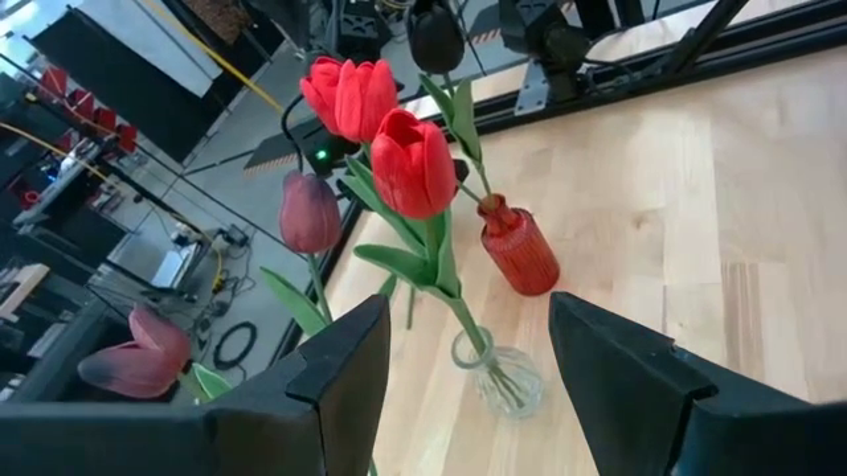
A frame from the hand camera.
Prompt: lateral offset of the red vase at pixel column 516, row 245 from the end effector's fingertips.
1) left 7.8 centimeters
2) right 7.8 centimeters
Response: 2

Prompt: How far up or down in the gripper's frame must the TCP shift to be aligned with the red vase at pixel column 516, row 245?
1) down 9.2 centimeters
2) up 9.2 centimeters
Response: 1

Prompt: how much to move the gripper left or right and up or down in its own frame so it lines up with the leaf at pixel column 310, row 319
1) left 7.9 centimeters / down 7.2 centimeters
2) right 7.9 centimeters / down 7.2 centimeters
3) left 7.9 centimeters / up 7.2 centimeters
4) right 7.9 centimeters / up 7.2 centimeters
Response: 1

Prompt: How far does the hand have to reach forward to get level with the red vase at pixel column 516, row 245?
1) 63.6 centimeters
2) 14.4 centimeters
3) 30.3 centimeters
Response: 3

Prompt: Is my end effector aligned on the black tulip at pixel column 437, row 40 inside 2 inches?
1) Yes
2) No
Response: 2

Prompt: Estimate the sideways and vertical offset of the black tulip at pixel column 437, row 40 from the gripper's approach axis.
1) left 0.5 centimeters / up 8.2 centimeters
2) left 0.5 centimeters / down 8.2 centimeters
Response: 1

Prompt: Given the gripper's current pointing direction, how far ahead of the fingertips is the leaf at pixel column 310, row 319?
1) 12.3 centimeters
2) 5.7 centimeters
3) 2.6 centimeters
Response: 1

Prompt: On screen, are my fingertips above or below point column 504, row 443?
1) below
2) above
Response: 2

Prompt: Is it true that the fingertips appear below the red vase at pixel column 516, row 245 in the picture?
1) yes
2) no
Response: 1

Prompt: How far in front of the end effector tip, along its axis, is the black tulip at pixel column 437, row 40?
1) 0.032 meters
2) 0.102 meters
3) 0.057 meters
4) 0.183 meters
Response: 4

